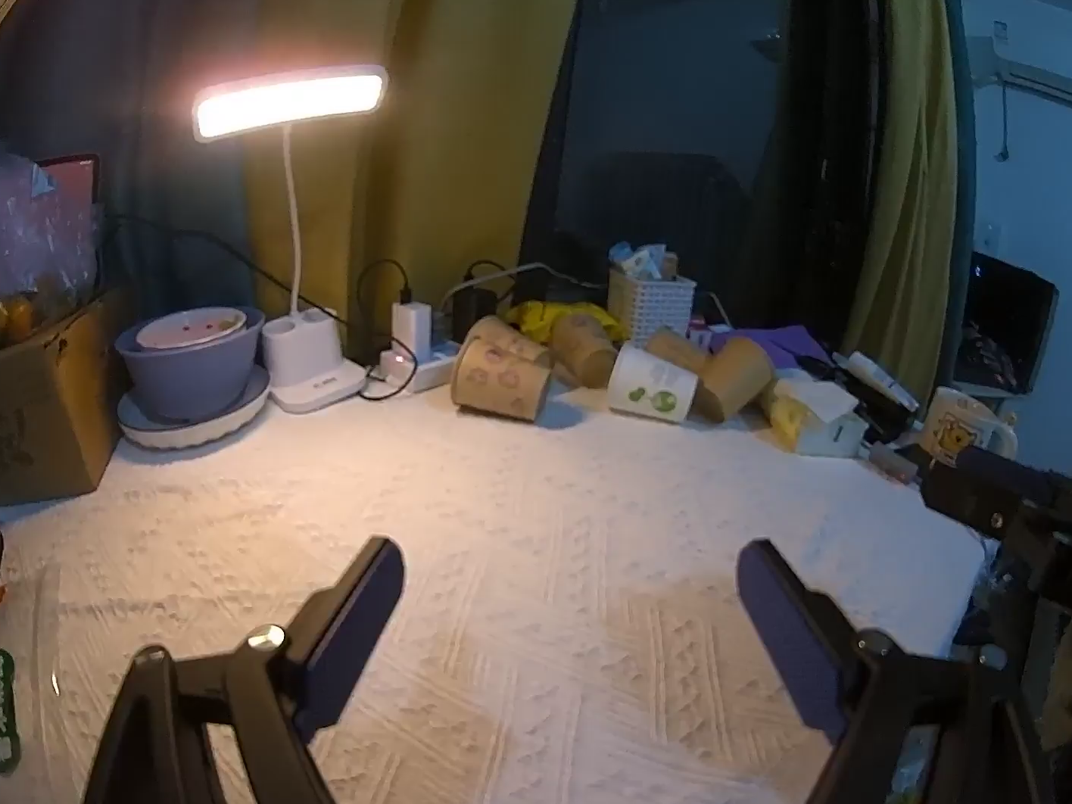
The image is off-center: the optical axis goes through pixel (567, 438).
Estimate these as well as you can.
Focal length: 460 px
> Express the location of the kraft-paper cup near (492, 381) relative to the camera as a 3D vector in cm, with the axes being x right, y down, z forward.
(-6.8, -3.7, 41.7)
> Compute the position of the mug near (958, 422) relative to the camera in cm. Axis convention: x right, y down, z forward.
(45.7, 0.0, 39.9)
